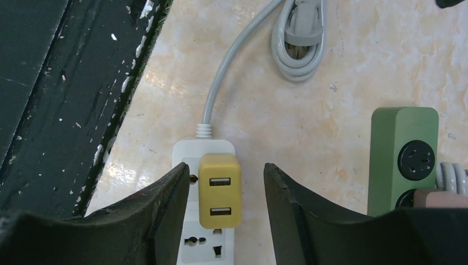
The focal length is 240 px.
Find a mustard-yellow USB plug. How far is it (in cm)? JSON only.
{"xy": [219, 183], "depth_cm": 14.0}
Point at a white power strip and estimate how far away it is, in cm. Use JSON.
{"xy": [210, 242], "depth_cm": 18.7}
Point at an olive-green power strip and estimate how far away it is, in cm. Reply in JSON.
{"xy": [405, 126], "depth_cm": 20.9}
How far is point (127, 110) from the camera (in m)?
0.20
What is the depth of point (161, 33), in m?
0.20
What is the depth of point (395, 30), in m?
0.23
